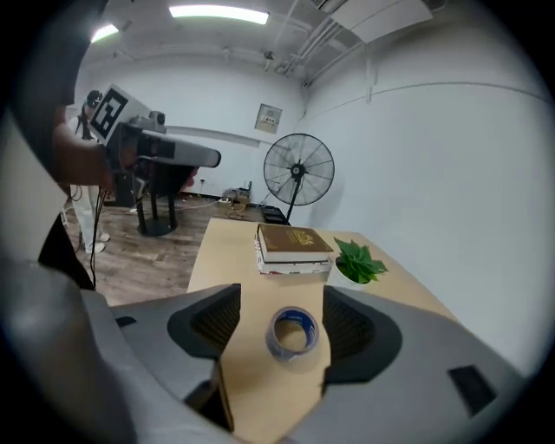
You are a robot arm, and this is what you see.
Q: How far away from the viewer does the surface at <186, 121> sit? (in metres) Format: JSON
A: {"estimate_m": 1.82}
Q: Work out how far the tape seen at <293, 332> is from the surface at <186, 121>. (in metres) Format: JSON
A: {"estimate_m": 3.22}
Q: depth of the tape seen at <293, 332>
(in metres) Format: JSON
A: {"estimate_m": 0.21}
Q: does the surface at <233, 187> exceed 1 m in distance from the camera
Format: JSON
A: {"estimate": true}
